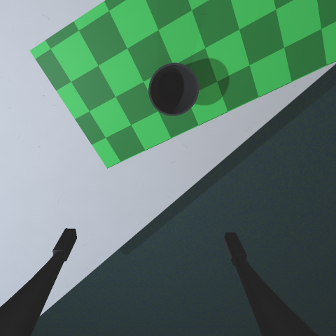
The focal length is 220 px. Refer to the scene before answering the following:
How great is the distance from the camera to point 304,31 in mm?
374

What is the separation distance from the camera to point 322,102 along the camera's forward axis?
1136mm

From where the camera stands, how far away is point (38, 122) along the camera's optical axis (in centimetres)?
41.7

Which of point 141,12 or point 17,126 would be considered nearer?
point 141,12

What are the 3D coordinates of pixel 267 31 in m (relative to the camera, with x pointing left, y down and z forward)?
(-0.163, -0.225, 0.372)

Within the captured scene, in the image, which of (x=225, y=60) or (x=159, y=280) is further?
(x=159, y=280)

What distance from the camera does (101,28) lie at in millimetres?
356

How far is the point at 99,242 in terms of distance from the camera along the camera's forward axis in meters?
0.558

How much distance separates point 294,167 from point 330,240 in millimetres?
673

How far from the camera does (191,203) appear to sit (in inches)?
54.00

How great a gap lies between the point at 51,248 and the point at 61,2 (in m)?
0.549

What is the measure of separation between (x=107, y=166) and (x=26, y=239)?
0.319m

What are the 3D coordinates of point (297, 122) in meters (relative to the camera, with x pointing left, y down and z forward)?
(-0.667, -0.236, 1.174)

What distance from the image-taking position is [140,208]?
1.693ft

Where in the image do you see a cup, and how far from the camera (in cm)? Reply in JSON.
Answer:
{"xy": [173, 89], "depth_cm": 39.9}

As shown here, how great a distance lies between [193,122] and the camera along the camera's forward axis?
1.417 ft

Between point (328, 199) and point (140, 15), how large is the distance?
4.984 ft

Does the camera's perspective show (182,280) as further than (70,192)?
Yes
